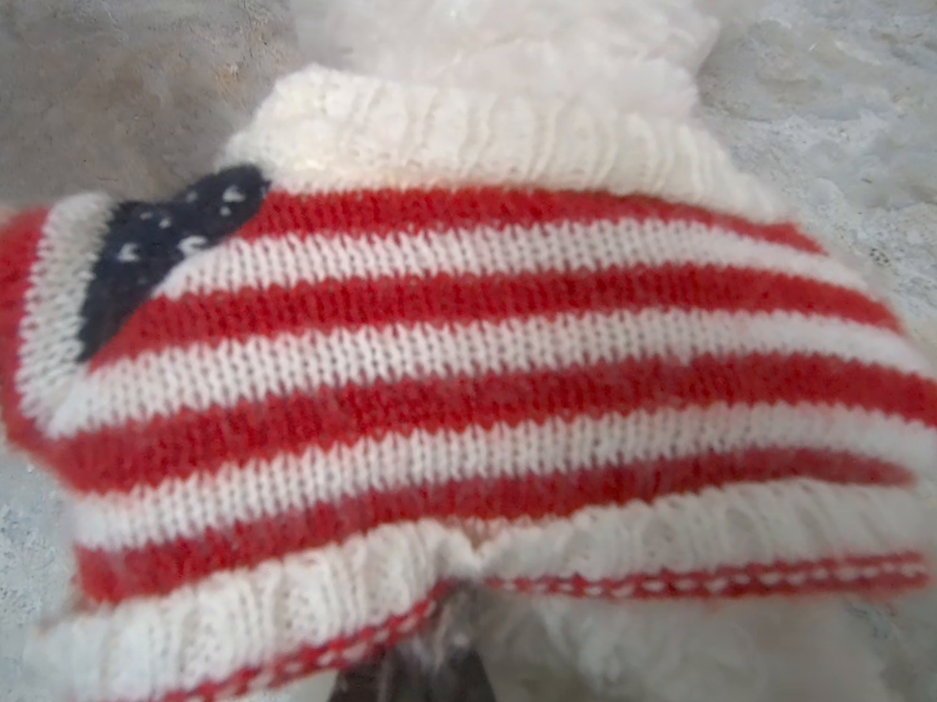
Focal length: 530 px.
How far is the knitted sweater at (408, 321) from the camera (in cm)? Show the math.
Real size ~ 7.6 cm
Opposite edges: (366, 79), (454, 583)
Size in the image = sqrt((454 - 366)**2 + (583 - 79)**2) = 512 px
Distance = focal length * real size / size in the image = 530 * 7.6 / 512 = 7.9 cm
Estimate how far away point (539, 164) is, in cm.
8.9
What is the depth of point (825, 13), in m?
0.219
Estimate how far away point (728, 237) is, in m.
0.092
